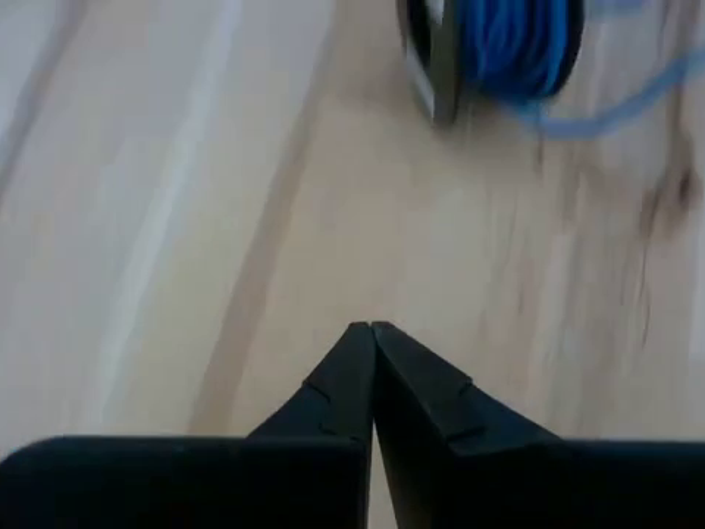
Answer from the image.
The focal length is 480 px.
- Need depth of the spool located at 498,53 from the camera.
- The spool located at 498,53 sits about 15.3 centimeters away.
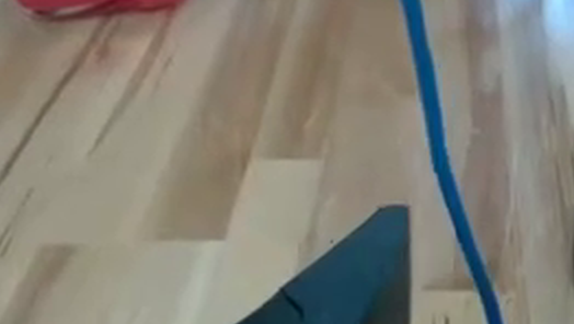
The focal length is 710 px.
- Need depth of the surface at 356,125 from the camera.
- The surface at 356,125 sits about 38.2 centimeters away.
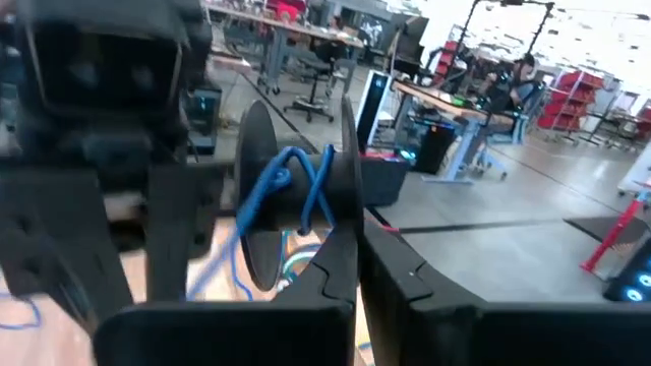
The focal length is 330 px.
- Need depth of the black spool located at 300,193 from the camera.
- The black spool located at 300,193 sits about 11.9 centimeters away.
